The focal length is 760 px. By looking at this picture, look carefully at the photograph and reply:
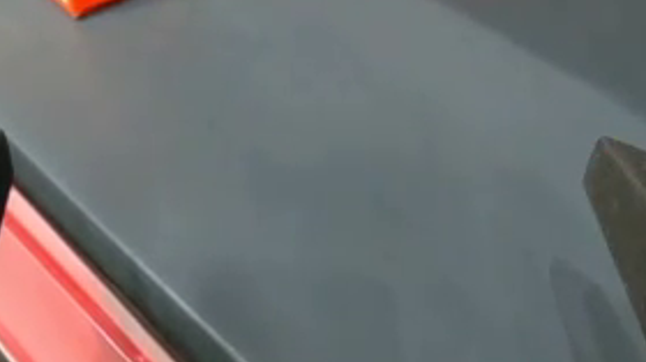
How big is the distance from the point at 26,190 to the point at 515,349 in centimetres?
13.0

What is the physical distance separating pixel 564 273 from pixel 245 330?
3.04 inches

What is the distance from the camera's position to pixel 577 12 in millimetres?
249

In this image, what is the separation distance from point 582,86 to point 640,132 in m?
0.021

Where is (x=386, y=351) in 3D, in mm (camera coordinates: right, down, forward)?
(14, 37, 166)

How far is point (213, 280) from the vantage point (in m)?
0.173

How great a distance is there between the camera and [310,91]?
0.217m

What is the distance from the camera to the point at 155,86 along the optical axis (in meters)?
0.213

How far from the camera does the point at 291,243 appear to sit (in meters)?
0.182

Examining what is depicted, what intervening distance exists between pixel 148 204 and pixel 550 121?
0.114m

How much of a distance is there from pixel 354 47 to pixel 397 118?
0.104 feet

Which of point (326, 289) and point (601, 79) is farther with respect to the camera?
point (601, 79)

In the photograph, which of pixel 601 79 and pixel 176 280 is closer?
pixel 176 280

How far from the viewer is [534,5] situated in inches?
9.84

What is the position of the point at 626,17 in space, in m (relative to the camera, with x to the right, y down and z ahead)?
(0.097, -0.053, 0.251)

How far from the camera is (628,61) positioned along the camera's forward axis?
0.237 metres

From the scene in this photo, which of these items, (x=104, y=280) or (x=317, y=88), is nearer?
(x=104, y=280)

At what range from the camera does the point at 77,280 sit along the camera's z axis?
0.174 meters

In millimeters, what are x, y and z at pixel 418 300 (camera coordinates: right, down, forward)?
(22, 28, 175)

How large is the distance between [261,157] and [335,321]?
5.2 cm

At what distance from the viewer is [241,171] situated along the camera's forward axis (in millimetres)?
195
